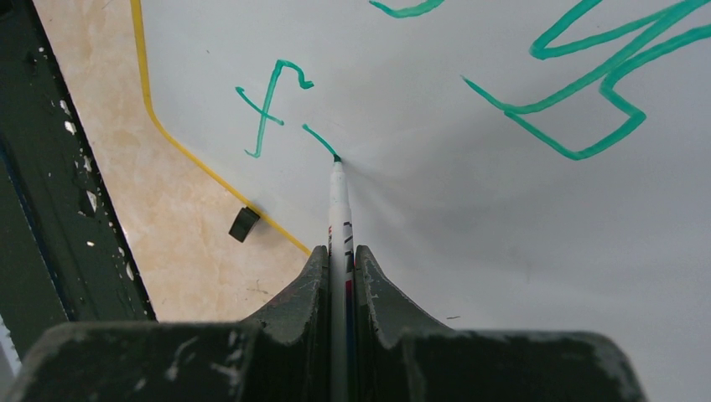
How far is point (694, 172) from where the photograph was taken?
106 mm

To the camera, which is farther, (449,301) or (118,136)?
(118,136)

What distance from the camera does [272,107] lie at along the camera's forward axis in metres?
0.184

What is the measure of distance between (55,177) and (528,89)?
0.349m

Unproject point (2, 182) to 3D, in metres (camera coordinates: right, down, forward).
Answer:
(-0.284, -0.017, 0.289)

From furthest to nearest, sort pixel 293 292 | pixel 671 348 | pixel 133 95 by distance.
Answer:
pixel 133 95 → pixel 671 348 → pixel 293 292

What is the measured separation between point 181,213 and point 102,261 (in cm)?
7.9

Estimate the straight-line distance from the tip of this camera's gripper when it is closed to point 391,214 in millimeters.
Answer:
50

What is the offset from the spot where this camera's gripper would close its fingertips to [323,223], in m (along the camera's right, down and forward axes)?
(-0.017, -0.008, 0.082)

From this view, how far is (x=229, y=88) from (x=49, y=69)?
20.6 cm

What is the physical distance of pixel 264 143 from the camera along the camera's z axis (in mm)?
207

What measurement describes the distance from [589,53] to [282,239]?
23.9cm

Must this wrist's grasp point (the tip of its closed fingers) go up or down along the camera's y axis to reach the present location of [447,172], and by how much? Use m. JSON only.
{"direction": "up", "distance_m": 0.034}

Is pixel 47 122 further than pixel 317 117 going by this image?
Yes

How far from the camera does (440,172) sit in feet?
0.512

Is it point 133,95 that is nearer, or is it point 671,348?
point 671,348

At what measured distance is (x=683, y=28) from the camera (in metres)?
0.087

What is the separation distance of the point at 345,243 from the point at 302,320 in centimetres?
6.7

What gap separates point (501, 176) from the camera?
0.463 ft

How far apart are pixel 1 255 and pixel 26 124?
0.110m

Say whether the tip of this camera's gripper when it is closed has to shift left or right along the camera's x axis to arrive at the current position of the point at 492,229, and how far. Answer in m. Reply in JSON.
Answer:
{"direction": "right", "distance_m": 0.065}

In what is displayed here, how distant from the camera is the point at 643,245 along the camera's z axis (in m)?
0.129

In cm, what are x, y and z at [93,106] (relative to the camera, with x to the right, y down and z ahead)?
(-21.1, -7.8, 28.8)

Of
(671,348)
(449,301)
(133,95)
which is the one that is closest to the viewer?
(671,348)

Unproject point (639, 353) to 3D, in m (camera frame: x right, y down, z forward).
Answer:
(0.128, 0.068, 0.162)

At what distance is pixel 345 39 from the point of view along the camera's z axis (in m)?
0.137

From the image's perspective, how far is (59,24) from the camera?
283 millimetres
